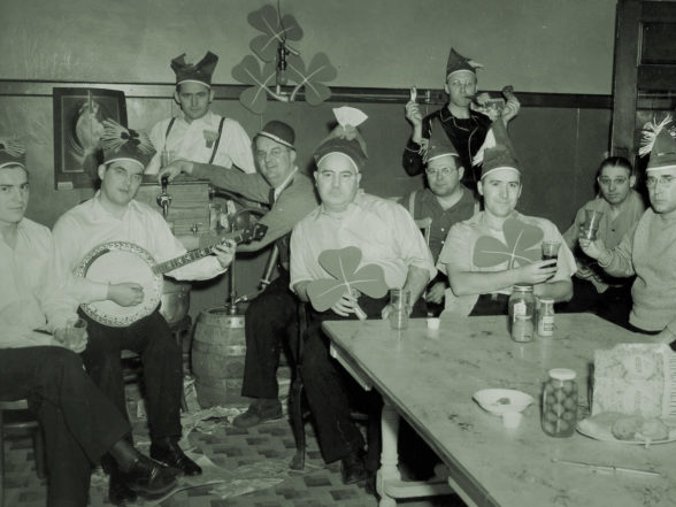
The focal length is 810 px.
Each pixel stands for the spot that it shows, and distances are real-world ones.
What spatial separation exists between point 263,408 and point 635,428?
2825mm

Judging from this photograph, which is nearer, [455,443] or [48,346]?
[455,443]

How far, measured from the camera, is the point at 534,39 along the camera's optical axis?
6.40 metres

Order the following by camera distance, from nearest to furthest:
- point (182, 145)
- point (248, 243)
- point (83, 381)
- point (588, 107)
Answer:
point (83, 381), point (248, 243), point (182, 145), point (588, 107)

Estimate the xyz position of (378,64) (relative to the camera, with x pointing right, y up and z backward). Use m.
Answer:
(0.31, 1.43, -6.13)

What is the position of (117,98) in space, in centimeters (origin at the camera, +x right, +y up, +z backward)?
(-152, 107, -556)

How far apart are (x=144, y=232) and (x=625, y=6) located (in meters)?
3.84

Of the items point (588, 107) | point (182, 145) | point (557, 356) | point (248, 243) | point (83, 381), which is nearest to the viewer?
point (557, 356)

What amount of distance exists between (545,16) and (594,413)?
16.2ft

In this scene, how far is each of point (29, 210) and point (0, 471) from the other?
2754 millimetres

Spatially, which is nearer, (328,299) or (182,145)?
(328,299)

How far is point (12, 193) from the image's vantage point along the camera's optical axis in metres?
3.41

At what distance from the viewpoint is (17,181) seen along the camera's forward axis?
135 inches

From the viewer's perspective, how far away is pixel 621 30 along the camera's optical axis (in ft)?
19.0

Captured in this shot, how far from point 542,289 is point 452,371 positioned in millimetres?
1226

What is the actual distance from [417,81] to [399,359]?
153 inches

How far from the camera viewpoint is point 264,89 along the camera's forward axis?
5932mm

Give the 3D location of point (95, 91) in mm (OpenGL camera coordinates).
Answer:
(-1647, 1103, -5485)

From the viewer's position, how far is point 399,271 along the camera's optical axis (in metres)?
3.89

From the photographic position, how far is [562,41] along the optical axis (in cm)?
645

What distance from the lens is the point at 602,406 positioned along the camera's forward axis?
6.96 feet

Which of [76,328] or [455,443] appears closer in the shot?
[455,443]

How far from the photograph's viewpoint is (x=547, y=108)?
6469mm
